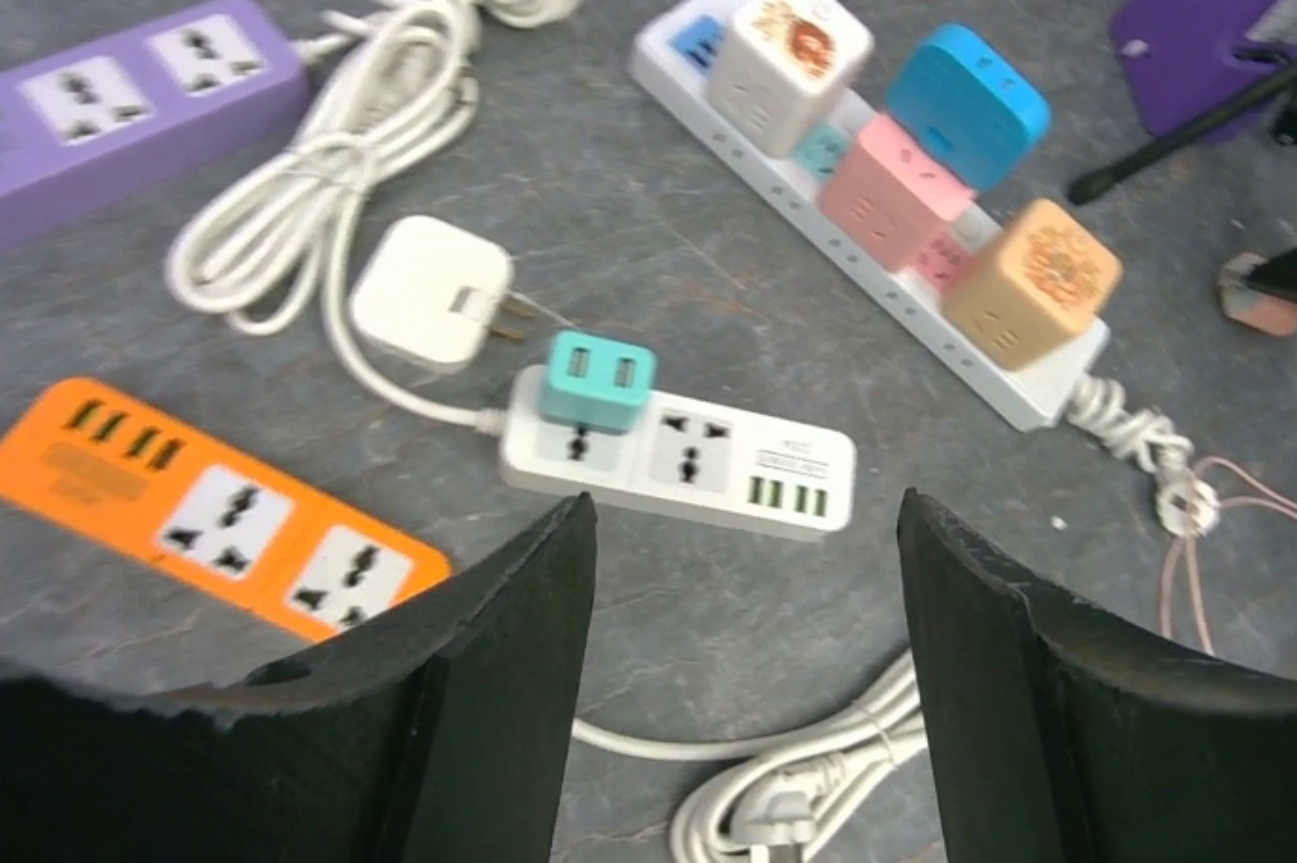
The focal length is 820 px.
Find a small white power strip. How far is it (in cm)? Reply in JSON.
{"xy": [721, 466], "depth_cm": 36.7}
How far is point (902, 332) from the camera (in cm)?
45.6
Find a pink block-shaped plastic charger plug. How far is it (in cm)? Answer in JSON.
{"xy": [894, 198], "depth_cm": 38.5}
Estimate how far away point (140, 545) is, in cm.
28.9
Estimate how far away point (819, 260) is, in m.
0.453
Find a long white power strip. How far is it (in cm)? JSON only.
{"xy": [1026, 392], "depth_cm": 43.2}
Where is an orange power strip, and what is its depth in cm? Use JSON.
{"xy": [98, 462], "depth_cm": 29.3}
